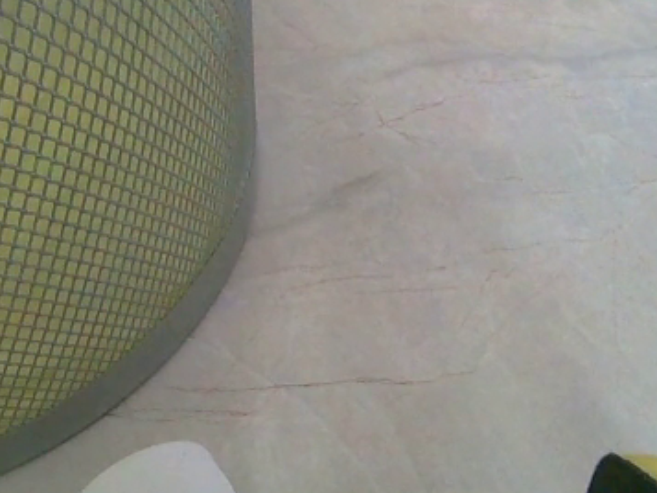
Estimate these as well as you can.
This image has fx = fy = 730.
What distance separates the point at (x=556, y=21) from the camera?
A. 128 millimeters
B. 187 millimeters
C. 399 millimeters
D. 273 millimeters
D
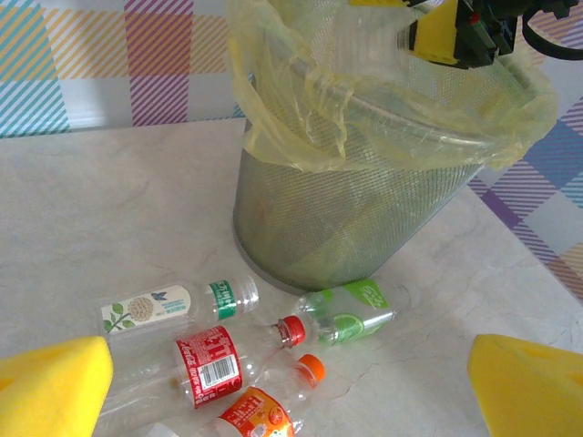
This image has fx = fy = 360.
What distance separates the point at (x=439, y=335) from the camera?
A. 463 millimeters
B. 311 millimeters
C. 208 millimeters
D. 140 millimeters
A
